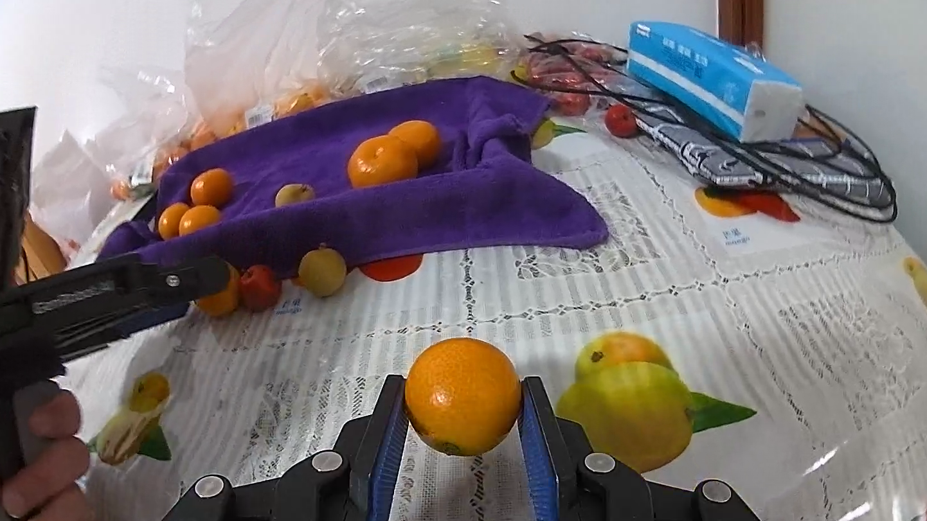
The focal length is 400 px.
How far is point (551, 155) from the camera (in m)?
0.268
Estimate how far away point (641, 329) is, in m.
0.154
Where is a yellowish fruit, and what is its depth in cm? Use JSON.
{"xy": [323, 271], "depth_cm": 19.0}
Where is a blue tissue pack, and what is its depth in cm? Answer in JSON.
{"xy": [713, 75], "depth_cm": 22.6}
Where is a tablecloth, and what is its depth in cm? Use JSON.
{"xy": [649, 268], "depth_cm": 17.7}
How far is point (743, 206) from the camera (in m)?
0.193
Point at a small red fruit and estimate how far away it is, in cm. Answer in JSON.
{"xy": [260, 287], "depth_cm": 19.3}
